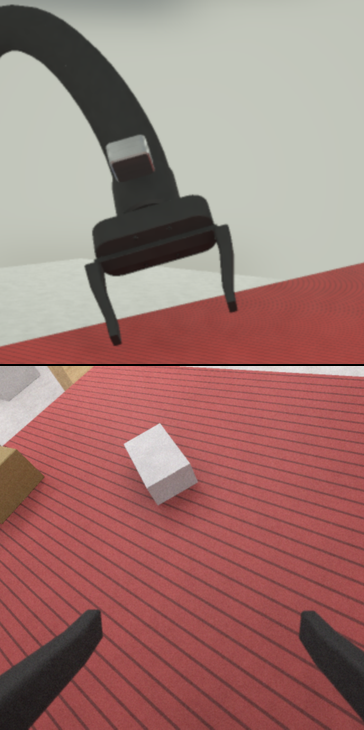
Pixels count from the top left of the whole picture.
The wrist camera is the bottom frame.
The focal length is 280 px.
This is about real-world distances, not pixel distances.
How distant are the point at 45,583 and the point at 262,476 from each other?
0.200 m

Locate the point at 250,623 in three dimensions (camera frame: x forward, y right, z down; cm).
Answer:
(16.7, 4.1, 4.6)

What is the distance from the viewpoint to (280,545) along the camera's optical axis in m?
0.187

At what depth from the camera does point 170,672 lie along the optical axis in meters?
0.169

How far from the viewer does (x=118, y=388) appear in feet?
1.296

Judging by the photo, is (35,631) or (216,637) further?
(35,631)

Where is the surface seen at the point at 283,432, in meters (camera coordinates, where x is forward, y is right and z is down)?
(0.242, 0.089, -0.102)

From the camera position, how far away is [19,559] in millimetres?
273

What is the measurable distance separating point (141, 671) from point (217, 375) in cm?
32.3

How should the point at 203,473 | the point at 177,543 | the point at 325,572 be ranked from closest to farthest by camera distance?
the point at 325,572 → the point at 177,543 → the point at 203,473

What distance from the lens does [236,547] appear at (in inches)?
7.80

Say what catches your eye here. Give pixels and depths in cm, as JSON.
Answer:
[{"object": "block", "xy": [160, 464], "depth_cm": 24.0}]

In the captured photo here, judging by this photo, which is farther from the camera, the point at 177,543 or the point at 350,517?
the point at 177,543

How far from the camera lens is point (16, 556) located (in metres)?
0.277

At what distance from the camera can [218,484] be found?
236mm

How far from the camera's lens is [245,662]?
157 millimetres

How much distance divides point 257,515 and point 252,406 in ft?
0.447

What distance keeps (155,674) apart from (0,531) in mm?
239
